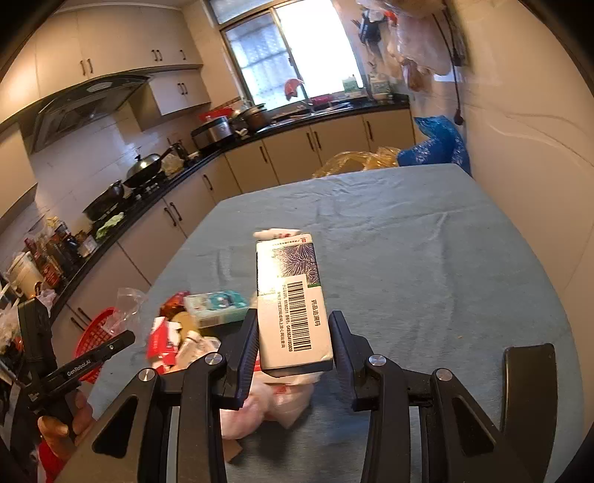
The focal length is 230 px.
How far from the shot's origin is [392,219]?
1.150 feet

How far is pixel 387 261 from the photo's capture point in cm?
28.7

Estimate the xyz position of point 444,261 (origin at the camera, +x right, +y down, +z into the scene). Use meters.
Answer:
(0.198, 0.007, 0.249)

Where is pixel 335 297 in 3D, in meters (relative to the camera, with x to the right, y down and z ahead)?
(0.052, 0.050, 0.271)

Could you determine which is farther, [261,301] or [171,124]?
[171,124]

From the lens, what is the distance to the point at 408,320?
212 millimetres

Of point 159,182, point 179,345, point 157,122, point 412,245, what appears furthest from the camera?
point 157,122

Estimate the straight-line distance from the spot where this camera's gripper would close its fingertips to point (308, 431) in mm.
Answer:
123

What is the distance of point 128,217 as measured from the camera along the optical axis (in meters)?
0.897

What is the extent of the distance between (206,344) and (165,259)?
1.070m

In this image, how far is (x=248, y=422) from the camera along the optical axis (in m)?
0.131

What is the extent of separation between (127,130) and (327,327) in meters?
2.046

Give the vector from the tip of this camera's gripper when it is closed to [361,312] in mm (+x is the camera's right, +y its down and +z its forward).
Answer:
(76, 27, 112)

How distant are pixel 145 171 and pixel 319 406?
1.566 metres

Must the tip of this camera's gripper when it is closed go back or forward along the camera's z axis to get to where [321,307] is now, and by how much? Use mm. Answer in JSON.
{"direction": "back", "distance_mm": 20}

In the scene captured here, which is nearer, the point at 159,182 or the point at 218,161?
the point at 159,182

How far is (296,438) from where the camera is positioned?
6.05 inches

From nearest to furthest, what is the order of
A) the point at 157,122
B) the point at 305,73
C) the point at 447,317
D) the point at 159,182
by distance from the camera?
the point at 447,317, the point at 159,182, the point at 157,122, the point at 305,73

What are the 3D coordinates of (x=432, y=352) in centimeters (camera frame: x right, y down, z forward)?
(13.5, 9.3, 17.4)

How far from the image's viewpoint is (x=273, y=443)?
0.154m

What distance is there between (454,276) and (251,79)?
2.418 metres

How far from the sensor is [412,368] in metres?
0.172

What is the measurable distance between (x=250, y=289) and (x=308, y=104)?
6.114 ft

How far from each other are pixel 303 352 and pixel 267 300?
33 millimetres

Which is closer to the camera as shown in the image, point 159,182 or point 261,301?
point 261,301

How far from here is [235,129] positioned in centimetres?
182.4

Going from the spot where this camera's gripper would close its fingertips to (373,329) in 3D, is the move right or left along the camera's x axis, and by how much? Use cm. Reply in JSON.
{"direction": "right", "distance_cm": 8.4}
